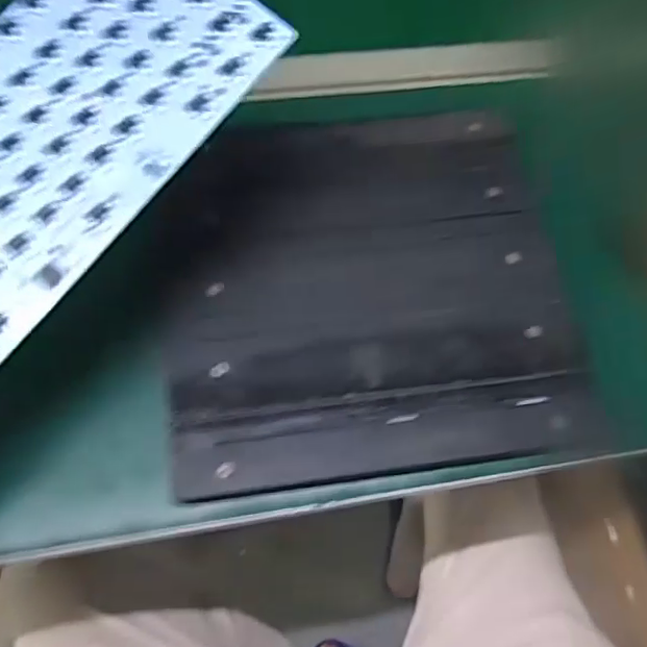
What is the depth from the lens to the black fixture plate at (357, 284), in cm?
36.5
